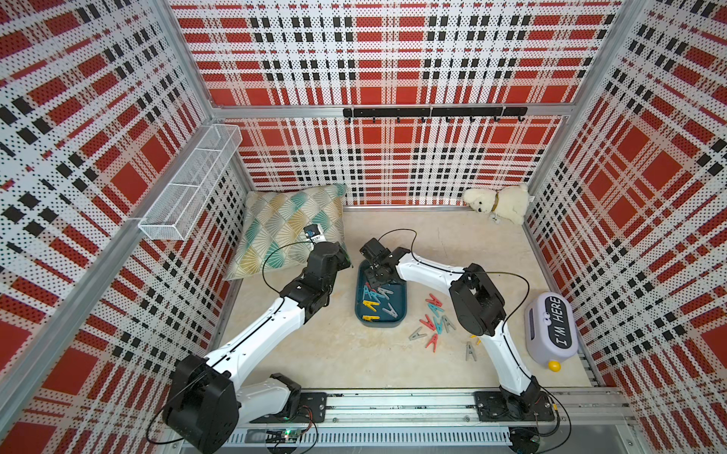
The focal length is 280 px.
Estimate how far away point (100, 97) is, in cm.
56.8
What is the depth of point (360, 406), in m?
0.77
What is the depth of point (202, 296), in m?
0.89
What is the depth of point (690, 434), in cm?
60.5
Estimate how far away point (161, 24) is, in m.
0.72
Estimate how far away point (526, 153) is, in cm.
107.2
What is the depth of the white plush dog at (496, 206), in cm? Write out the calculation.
Endpoints: (496, 189), (496, 223)
True size: about 14.3 cm
Size in the image = 223 - 189 = 34 px
Distance = focal length * true size / size in the image = 280 * 14.3 / 34 = 117.8 cm
